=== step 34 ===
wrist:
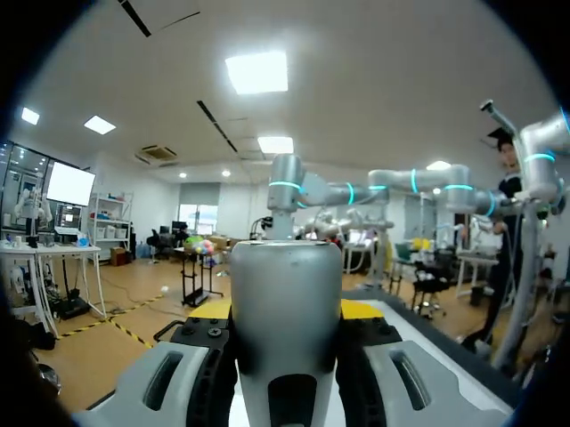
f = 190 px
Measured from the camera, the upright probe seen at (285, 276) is 0.07 m away.
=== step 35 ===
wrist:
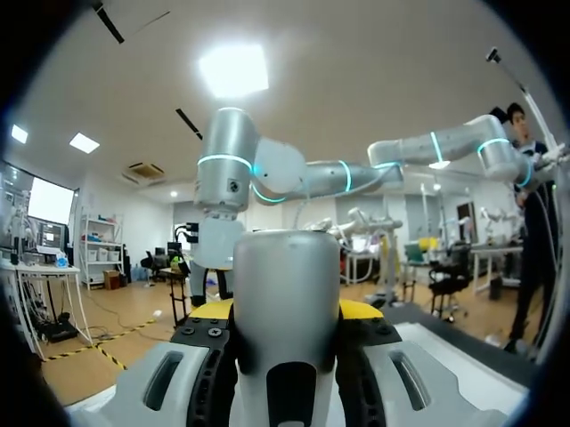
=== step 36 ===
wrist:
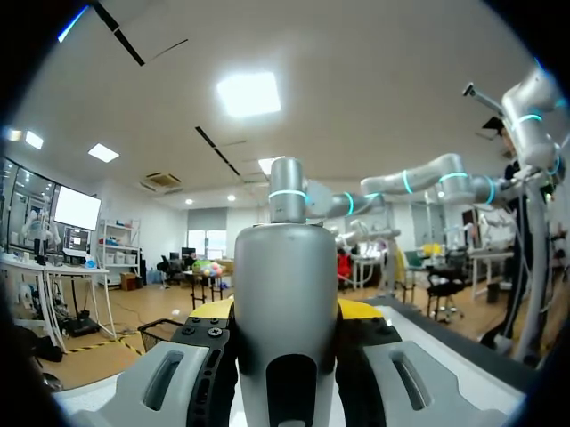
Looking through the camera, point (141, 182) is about 3.43 m away.
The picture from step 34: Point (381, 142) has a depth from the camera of 2.83 m.
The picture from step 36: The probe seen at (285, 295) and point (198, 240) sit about 5.81 m from each other.
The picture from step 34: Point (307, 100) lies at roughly 2.01 m from the camera.
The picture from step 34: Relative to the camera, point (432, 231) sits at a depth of 3.96 m.
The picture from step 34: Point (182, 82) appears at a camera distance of 1.47 m.
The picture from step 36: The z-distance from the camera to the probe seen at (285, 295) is 0.07 m.
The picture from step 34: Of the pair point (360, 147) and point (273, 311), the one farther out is point (360, 147).
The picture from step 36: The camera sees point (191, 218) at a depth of 5.37 m.
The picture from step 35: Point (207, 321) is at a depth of 0.07 m.
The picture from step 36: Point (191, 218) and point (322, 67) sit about 5.45 m from each other.
